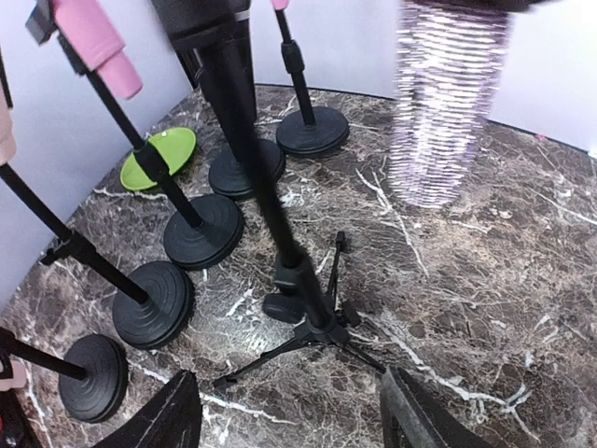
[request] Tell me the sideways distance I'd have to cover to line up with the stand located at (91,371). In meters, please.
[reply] 0.226 m to the left.
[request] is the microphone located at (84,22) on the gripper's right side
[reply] No.
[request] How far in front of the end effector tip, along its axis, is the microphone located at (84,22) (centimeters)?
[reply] 13.6 cm.
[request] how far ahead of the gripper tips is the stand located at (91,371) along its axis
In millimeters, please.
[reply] 127 mm.
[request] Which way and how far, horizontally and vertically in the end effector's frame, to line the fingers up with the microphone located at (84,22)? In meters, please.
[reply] 0.140 m to the left, 0.143 m up.
